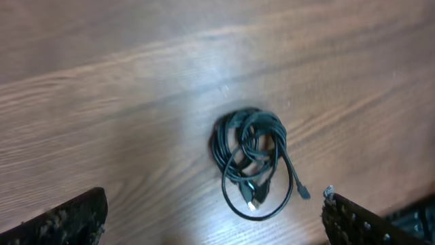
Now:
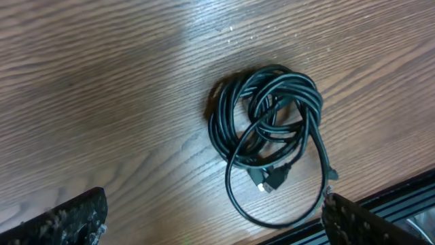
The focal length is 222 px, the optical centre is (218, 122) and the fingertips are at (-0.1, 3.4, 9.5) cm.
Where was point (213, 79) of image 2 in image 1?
[215, 117]
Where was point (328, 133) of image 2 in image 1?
[299, 164]
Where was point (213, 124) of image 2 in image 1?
[214, 145]
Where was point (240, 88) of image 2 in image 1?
[230, 120]
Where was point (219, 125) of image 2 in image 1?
[219, 145]
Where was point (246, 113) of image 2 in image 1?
[237, 142]
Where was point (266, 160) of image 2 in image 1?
[252, 175]
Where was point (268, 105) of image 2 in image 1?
[251, 133]
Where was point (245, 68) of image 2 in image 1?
[236, 111]
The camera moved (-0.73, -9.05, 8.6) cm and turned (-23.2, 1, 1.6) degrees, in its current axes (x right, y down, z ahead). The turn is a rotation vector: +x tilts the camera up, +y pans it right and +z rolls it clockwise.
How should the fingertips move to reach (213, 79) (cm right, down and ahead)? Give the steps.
In image 1: (215, 117)
Lens distortion: small
With the camera's turn undone = (215, 117) rotated by (23.2, -1, -1.6) degrees = (209, 21)
Disparity in y = 21 - 79 = -58 px
Pixels from centre = 21 - 122 = -101 px
Depth = (focal length × move down - pixels from centre × move ahead) / disparity = (222 × (-9.05) - (-101) × 8.6) / (-58) = (-2009.1 - (-868.6)) / (-58) = -1140.5 / (-58) = 19.7 cm
Right of the camera = (x - centre x) × depth / focal length = (213 - 218) × 19.7 / 222 = -0.4 cm
Down from the camera = (y - centre y) × depth / focal length = (79 - 122) × 19.7 / 222 = -3.8 cm
Offset = (right, down, depth) - fingertips = (-0.4, -3.8, 19.7) - (-0.1, 3.4, 9.5) = (-0.3, -7.2, 10.2) cm
If I closed now, would that point be between the fingertips? no
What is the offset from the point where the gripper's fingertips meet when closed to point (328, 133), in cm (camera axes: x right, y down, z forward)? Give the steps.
In image 1: (299, 164)
Lens distortion: small
With the camera's turn undone = (299, 164) rotated by (23.2, -1, -1.6) degrees = (295, 71)
Disparity in y = 71 - 133 = -62 px
Pixels from centre = 71 - 122 = -51 px
Depth = (focal length × move down - pixels from centre × move ahead) / disparity = (222 × (-9.05) - (-51) × 8.6) / (-62) = (-2009.1 - (-438.6)) / (-62) = -1570.5 / (-62) = 25.3 cm
Right of the camera ≈ 12.7 cm
Down from the camera ≈ 1.2 cm
Offset = (right, down, depth) - fingertips = (12.7, 1.2, 25.3) - (-0.1, 3.4, 9.5) = (12.8, -2.2, 15.8) cm
If I closed now, would that point be between the fingertips? no
